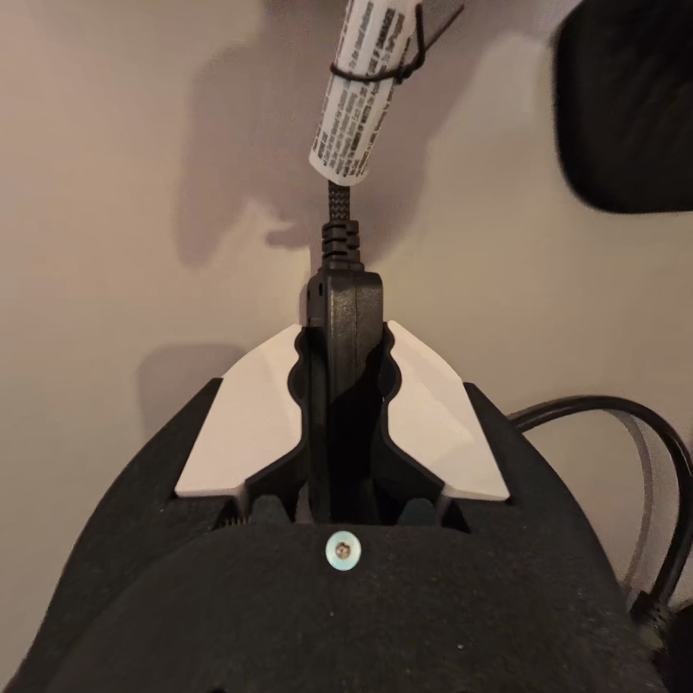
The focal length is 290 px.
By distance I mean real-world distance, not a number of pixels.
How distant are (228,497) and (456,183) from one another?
18.4cm

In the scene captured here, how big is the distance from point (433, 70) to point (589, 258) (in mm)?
149

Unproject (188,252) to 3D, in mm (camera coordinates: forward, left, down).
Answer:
(133, 72, -43)

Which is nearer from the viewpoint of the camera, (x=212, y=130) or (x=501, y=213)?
(x=212, y=130)

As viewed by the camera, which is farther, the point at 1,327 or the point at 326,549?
the point at 1,327

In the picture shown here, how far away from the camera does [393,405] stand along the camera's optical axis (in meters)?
0.084

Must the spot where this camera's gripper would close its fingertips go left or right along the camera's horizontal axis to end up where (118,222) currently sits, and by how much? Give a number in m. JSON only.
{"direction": "left", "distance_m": 0.098}

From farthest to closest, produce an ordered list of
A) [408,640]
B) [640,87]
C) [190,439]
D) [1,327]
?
[640,87], [1,327], [190,439], [408,640]

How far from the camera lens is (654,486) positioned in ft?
0.724

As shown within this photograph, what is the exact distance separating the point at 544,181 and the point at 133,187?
224 millimetres

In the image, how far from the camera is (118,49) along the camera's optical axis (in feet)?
0.399

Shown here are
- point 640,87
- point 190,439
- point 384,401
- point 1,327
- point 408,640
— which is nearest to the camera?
point 408,640

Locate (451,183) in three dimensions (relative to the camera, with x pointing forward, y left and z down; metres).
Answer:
(0.164, -0.059, -0.092)

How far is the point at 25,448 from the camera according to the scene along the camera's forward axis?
12.1 cm

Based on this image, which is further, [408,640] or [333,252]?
[333,252]

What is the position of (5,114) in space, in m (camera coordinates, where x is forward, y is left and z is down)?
(0.114, 0.133, -0.090)

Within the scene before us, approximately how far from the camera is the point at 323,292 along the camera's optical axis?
11.6 cm

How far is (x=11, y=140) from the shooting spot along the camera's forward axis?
115mm

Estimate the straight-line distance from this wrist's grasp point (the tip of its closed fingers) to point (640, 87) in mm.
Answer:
226

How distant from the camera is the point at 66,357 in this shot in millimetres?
123

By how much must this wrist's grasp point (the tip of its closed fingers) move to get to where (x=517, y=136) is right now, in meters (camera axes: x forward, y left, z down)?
(0.029, -0.102, -0.116)

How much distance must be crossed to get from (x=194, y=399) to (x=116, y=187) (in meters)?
0.107

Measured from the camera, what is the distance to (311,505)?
0.447ft

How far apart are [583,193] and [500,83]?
8.4 cm

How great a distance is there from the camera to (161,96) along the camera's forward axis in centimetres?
12.6

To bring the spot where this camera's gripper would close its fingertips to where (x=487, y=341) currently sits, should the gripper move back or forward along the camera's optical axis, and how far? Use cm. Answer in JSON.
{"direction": "forward", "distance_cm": 3.3}

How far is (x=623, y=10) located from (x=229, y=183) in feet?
0.787
